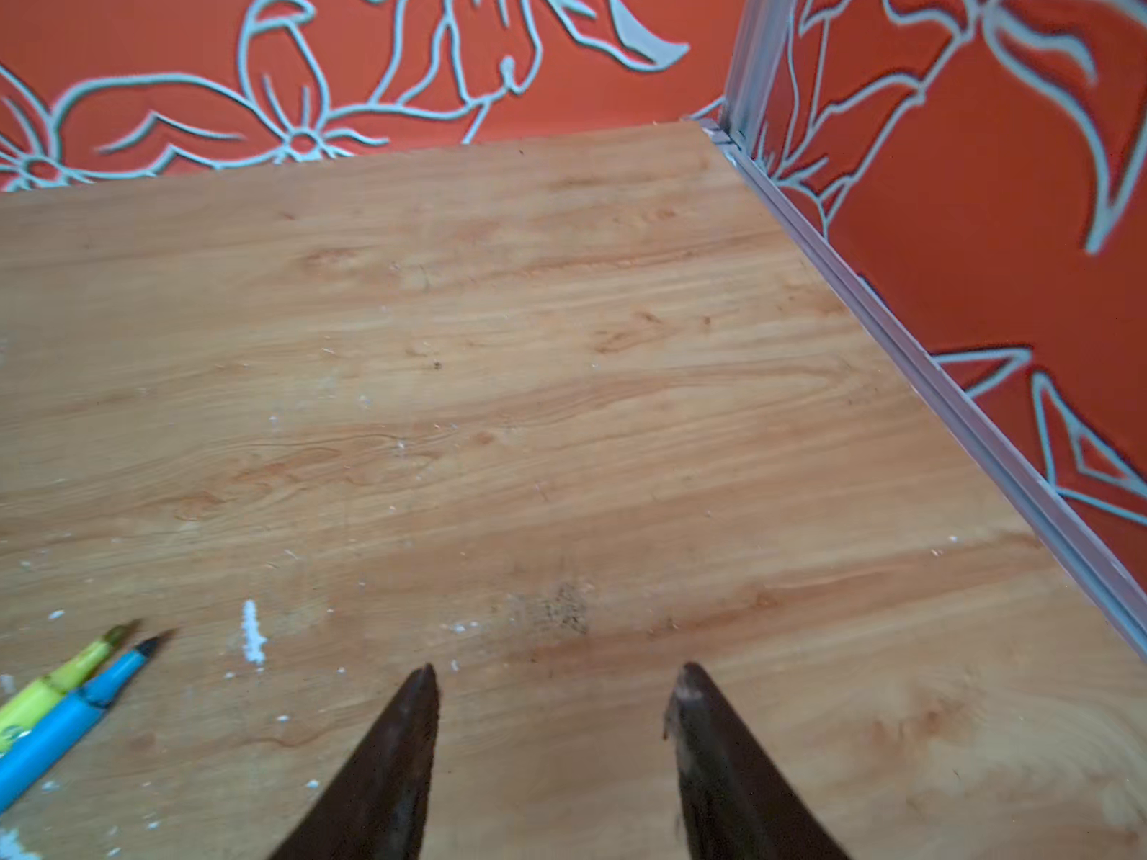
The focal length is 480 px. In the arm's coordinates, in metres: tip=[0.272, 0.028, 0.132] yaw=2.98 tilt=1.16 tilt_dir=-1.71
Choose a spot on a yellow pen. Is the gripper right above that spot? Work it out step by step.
Yellow pen: at (55, 681)
Spot straight below the gripper: (565, 766)
Offset right in the picture ≈ -0.201 m
Offset up in the picture ≈ 0.026 m
Picture right, in the arm's axes = (cos(yaw), sin(yaw)) = (cos(2.98), sin(2.98)) = (-0.987, 0.161)
Picture up, in the arm's axes = (-sin(yaw), cos(yaw)) = (-0.161, -0.987)
Move = offset right × picture right + offset up × picture up = -0.201 × (-0.987, 0.161) + 0.026 × (-0.161, -0.987) = (0.194, -0.058) m
Goal = tip + move = (0.272, 0.028) + (0.194, -0.058) = (0.466, -0.030) m
Distance to move = √(0.194² + (-0.058)²) = 0.202 m
Lined up (within 0.02 m)? 0.202 ≥ 0.02, so no
